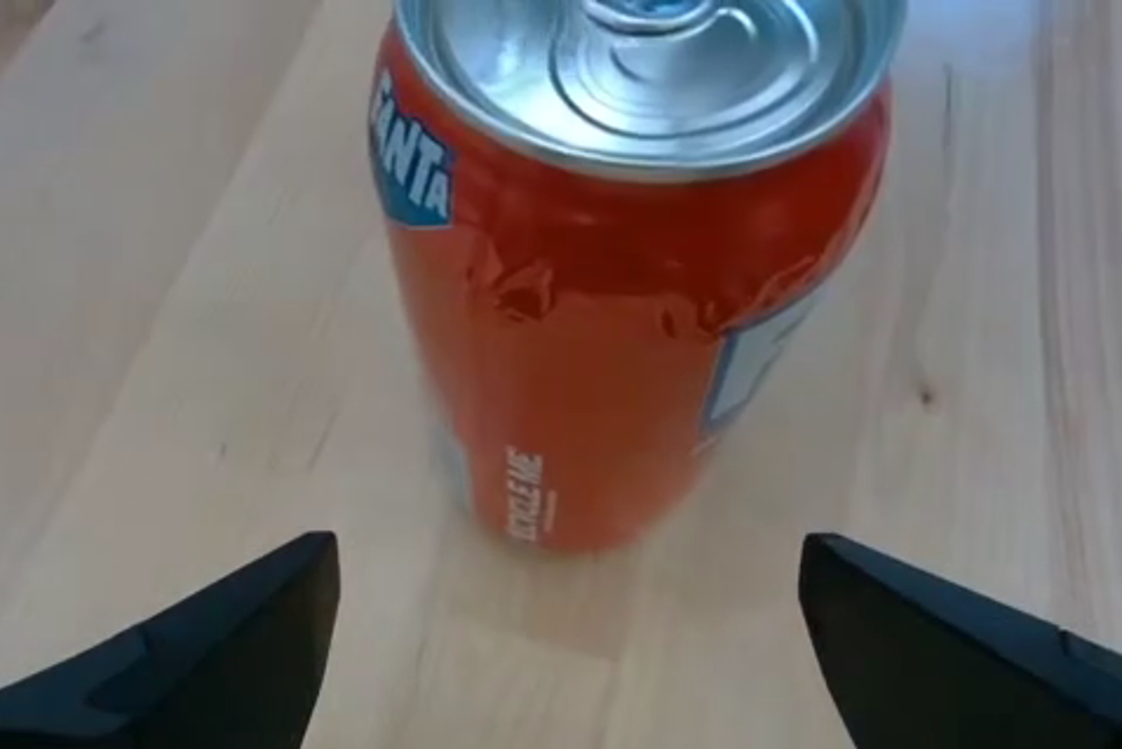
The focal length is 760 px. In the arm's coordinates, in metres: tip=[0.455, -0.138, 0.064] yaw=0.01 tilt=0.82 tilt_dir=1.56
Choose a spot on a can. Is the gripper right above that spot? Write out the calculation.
Can: at (625, 144)
Spot straight below the gripper: (536, 655)
Offset right in the picture ≈ 0.004 m
Offset up in the picture ≈ 0.037 m
Picture right, in the arm's axes = (cos(yaw), sin(yaw)) = (cos(0.01), sin(0.01)) = (1.000, 0.010)
Picture up, in the arm's axes = (-sin(yaw), cos(yaw)) = (-0.010, 1.000)
Move = offset right × picture right + offset up × picture up = 0.004 × (1.000, 0.010) + 0.037 × (-0.010, 1.000) = (0.004, 0.037) m
Target = tip + move = (0.455, -0.138) + (0.004, 0.037) = (0.459, -0.101) m
Length of the move = √(0.004² + 0.037²) = 0.037 m
Lined up (within 0.02 m)? 0.037 ≥ 0.02, so no
